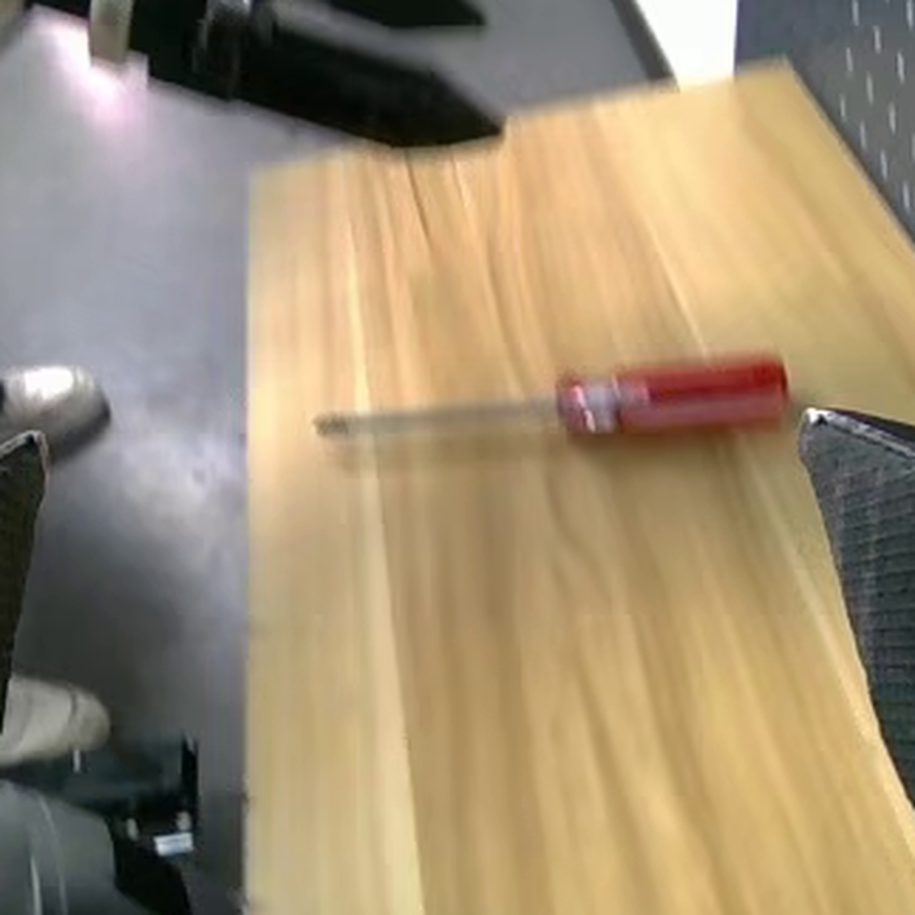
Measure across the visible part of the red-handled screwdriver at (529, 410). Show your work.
Real size: about 18.0 cm
Endpoints: (319, 430), (790, 387)
Apparent size = sqrt((790 - 319)^2 + (430 - 387)^2) = 473 px
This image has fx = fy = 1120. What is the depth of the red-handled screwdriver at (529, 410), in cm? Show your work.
Distance from the camera = focal length * real size / apparent size = 1120 * 18.0 / 473 = 42.6 cm
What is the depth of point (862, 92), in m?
0.493
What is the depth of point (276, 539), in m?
0.422
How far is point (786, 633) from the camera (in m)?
0.350
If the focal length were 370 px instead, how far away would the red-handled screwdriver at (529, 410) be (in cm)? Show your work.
Distance from the camera = focal length * real size / apparent size = 370 * 18.0 / 473 = 14.1 cm
